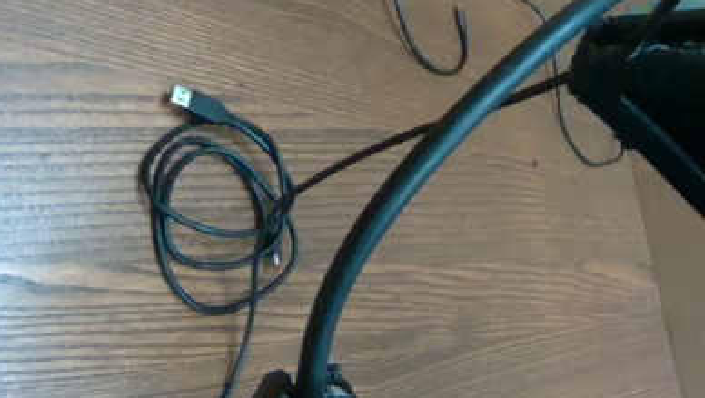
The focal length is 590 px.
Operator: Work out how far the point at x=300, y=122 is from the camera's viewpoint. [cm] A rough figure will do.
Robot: Somewhere near 45 centimeters.
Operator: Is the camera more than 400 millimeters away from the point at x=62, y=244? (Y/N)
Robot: N.
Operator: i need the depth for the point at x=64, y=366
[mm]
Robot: 292 millimeters from the camera.
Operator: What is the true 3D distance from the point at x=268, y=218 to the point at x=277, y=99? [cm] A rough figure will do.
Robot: Best guess: 10 centimeters.
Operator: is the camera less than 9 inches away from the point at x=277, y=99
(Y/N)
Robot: N.
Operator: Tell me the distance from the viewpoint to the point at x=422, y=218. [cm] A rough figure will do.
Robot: It's roughly 54 centimeters from the lens.
